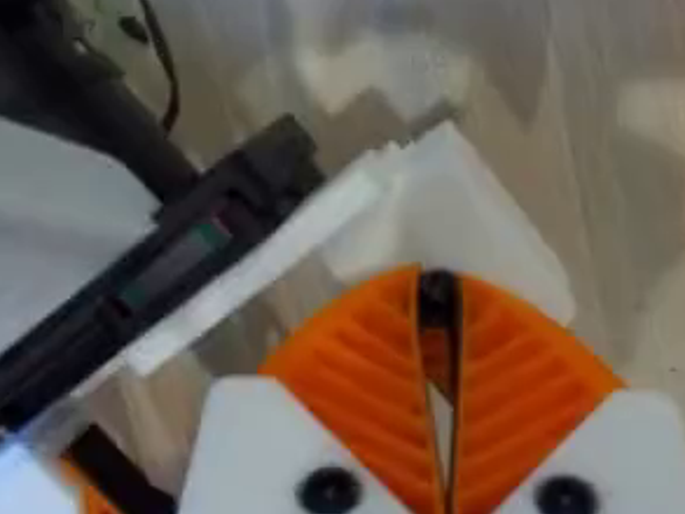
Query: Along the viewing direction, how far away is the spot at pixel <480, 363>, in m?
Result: Approximately 0.169 meters
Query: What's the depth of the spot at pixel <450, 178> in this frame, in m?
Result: Approximately 0.187 meters
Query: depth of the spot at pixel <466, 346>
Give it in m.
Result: Approximately 0.172 meters
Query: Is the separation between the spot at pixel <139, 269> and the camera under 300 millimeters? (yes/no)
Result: Yes
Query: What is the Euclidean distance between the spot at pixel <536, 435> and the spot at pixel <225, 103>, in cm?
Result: Approximately 26.1 centimeters
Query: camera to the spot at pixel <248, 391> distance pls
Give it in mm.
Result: Approximately 160 millimeters
